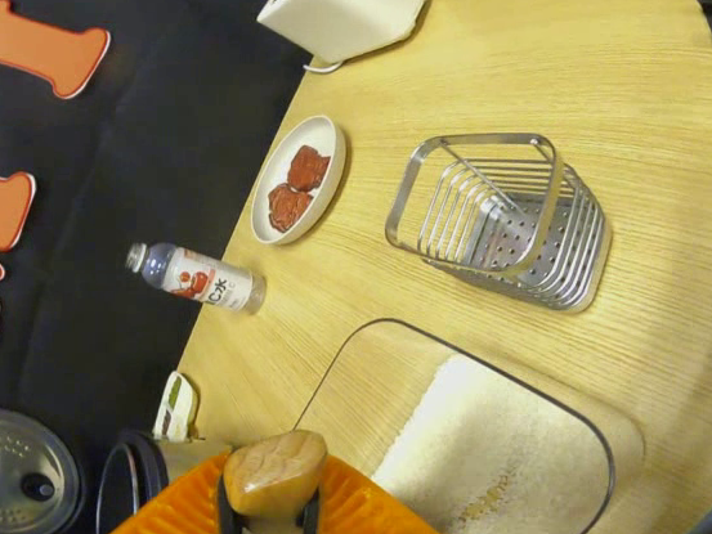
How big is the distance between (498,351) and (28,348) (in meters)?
0.78

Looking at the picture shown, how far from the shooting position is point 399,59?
1.546ft

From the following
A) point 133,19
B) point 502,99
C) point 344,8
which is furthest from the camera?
point 133,19

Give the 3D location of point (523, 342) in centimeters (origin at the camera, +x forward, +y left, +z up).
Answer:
(25.0, -11.2, -5.5)

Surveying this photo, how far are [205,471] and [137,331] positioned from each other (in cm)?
70.8

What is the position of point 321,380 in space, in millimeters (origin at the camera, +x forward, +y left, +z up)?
(394, 31, -127)

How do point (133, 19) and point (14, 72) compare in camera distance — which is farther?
point (133, 19)

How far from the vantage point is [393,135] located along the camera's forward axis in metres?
0.44

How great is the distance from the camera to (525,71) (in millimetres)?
306

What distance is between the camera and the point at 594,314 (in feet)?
0.72

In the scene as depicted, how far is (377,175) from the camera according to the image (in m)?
0.44

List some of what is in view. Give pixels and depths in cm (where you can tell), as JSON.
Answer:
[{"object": "light wooden table", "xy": [634, 94]}, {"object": "white toaster", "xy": [344, 4], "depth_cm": 39.6}]

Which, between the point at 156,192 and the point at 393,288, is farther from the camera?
the point at 156,192

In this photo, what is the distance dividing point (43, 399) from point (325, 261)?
2.253 ft

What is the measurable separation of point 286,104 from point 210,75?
17.0cm

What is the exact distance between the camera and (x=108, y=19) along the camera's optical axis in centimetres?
50.4

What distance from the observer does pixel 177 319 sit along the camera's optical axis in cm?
75.2

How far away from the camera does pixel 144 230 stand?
0.67m
